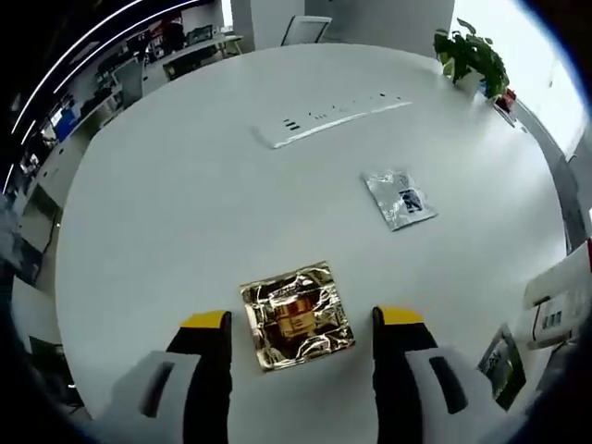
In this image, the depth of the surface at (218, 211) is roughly 182mm.
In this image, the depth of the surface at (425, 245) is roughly 161mm.
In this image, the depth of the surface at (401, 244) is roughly 162mm.
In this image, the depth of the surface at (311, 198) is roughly 188mm.
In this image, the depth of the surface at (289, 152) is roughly 220mm.
